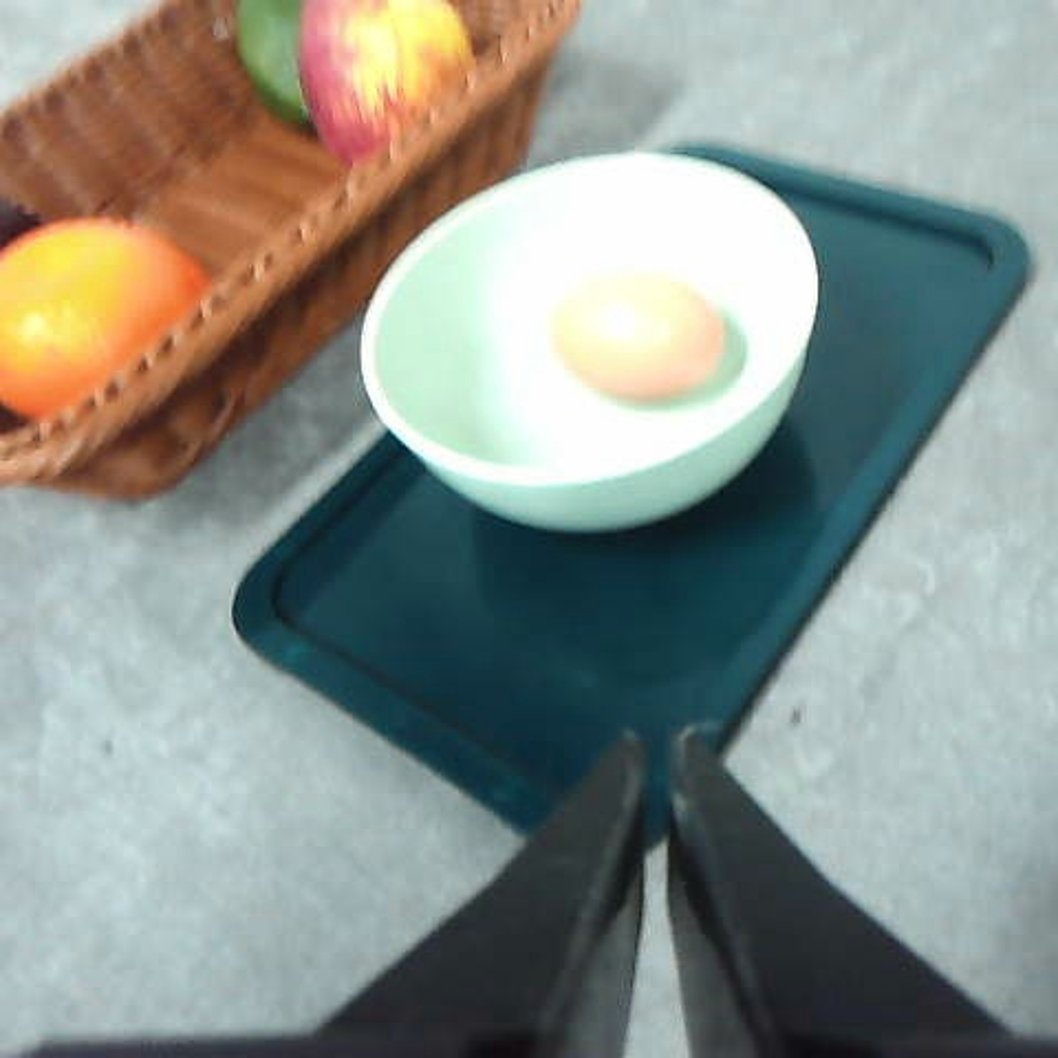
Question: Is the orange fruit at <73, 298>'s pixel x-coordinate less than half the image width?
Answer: yes

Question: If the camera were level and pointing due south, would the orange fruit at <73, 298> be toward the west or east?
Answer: east

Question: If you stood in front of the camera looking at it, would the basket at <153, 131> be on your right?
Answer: yes

